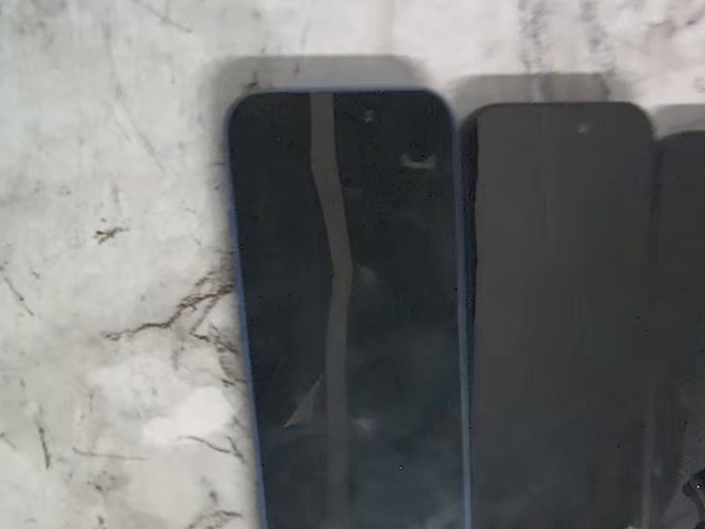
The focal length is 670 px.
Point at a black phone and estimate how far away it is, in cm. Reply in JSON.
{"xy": [345, 189], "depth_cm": 20.1}
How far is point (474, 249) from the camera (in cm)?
21.7
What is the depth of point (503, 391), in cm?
22.9
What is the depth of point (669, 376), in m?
0.249
